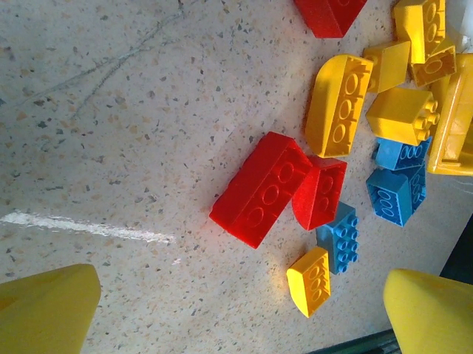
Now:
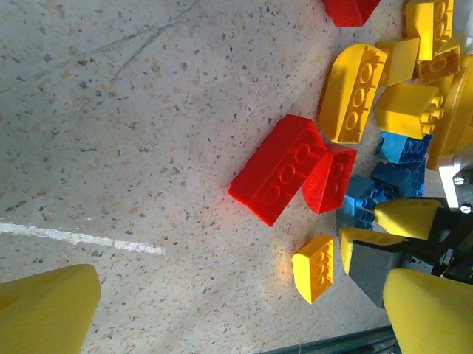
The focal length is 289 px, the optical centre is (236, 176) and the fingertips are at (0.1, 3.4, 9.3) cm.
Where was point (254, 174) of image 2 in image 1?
[236, 197]
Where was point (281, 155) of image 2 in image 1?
[262, 176]
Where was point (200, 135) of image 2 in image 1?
[175, 161]
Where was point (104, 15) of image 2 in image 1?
[58, 52]
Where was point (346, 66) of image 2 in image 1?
[330, 79]
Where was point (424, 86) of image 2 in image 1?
[418, 91]
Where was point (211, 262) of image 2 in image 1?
[199, 284]
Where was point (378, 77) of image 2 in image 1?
[365, 86]
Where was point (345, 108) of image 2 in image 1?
[330, 122]
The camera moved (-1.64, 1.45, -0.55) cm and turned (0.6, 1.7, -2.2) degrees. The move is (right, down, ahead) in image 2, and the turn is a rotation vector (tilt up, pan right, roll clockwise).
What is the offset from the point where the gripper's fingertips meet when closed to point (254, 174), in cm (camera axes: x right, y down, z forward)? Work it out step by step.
Same point in image 1: (236, 197)
Lens distortion: small
Corrected for the turn = (236, 197) rotated by (-0.6, -1.7, 2.2) degrees = (227, 200)
Disparity in x = 227 - 254 = -27 px
Pixels from centre = 227 - 236 = -9 px
Depth = (focal length * move right - pixels from centre * move ahead) / disparity = (289 * (-1.64) - (-9) * (-0.55)) / (-27) = (-473.96 - 4.95) / (-27) = -478.91 / (-27) = 17.7 cm
Right of the camera = (x - centre x) * depth / focal length = (254 - 236) * 17.7 / 289 = 1.1 cm
Down from the camera = (y - centre y) * depth / focal length = (174 - 176) * 17.7 / 289 = -0.1 cm
From the fingertips = (right, down, depth) - fingertips = (1.1, -0.1, 17.7) - (0.1, 3.4, 9.3) = (1.0, -3.5, 8.4) cm
Would the fingertips close on that exact spot? no
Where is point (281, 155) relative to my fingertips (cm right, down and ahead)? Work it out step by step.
Same point in image 1: (262, 176)
Lens distortion: small
Corrected for the turn = (262, 176) rotated by (-0.6, -1.7, 2.2) degrees = (253, 180)
Disparity in x = 253 - 281 = -28 px
Pixels from centre = 253 - 236 = 17 px
Depth = (focal length * move right - pixels from centre * move ahead) / disparity = (289 * (-1.64) - 17 * (-0.55)) / (-28) = (-473.96 - (-9.35)) / (-28) = -464.61 / (-28) = 16.6 cm
Right of the camera = (x - centre x) * depth / focal length = (281 - 236) * 16.6 / 289 = 2.6 cm
Down from the camera = (y - centre y) * depth / focal length = (155 - 176) * 16.6 / 289 = -1.2 cm
From the fingertips = (right, down, depth) - fingertips = (2.6, -1.2, 16.6) - (0.1, 3.4, 9.3) = (2.5, -4.6, 7.3) cm
Would the fingertips close on that exact spot? no
